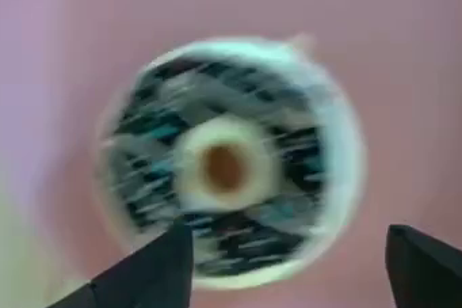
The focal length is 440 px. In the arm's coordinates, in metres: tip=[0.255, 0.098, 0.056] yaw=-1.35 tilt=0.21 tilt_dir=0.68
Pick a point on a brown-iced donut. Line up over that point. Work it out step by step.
Brown-iced donut: at (226, 164)
Going straight down, the gripper lands at: (301, 212)
Gap right in the image ≈ -0.025 m
Gap up in the image ≈ 0.015 m
Image right, in the arm's axes = (cos(yaw), sin(yaw)) = (cos(-1.35), sin(-1.35)) = (0.219, -0.976)
Image up, in the arm's axes = (-sin(yaw), cos(yaw)) = (0.976, 0.219)
Move = gap right × image right + gap up × image up = -0.025 × (0.219, -0.976) + 0.015 × (0.976, 0.219) = (0.009, 0.028) m
New position = tip + move = (0.255, 0.098) + (0.009, 0.028) = (0.264, 0.126) m
Length of the move = √(0.009² + 0.028²) = 0.029 m
Lined up already (within 0.02 m)? 0.029 ≥ 0.02, so no
